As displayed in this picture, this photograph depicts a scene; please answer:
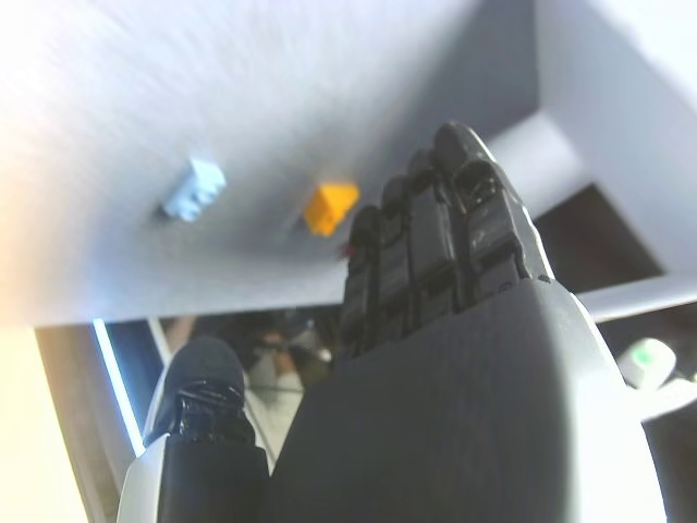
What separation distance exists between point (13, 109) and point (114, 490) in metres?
0.44

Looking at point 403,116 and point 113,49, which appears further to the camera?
point 403,116

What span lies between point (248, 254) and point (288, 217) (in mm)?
50

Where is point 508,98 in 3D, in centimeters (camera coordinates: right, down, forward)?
(9.6, -12.8, 25.6)

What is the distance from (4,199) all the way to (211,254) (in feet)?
0.40

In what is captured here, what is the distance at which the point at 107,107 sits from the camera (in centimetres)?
13.0

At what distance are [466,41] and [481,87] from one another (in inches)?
1.89

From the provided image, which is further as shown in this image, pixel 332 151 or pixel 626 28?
pixel 332 151

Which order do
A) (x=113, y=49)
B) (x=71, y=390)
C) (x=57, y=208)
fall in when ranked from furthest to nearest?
(x=71, y=390), (x=57, y=208), (x=113, y=49)

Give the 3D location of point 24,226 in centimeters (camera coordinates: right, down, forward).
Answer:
(-15.7, -2.3, 15.8)

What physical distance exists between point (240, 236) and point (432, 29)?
0.17 metres

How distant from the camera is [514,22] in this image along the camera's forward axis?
0.19 m

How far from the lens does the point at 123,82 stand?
0.409ft

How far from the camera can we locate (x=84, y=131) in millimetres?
134

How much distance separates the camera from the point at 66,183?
0.15m

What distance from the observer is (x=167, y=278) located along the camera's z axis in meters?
0.26

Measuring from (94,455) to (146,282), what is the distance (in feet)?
0.95

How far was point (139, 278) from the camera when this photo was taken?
0.794ft

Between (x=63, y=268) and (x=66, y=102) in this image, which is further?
(x=63, y=268)

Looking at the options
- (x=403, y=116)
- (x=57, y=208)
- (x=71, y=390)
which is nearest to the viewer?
(x=57, y=208)

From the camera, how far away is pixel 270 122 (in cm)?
17.4

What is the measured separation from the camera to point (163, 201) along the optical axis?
0.613ft

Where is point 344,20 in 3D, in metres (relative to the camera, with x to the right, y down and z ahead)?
(-0.011, -0.104, 0.144)
